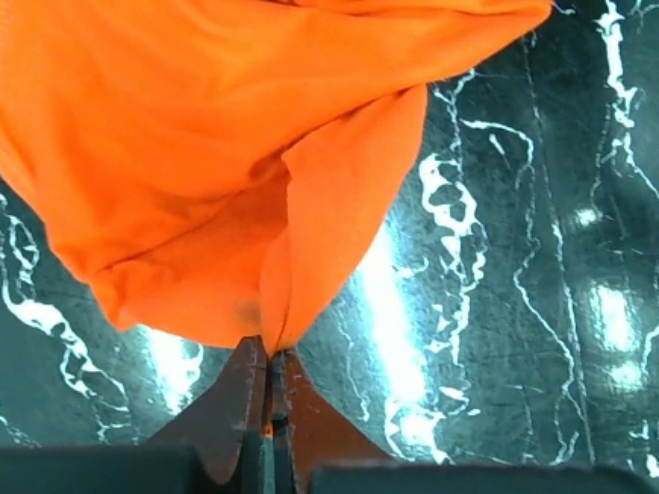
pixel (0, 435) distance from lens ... 296 millimetres
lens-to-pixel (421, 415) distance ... 318 millimetres
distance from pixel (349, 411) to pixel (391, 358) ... 220 millimetres
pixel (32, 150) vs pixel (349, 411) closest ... Pixel (349, 411)
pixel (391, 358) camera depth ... 313 millimetres
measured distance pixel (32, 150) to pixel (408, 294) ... 191 millimetres
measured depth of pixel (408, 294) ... 310 millimetres
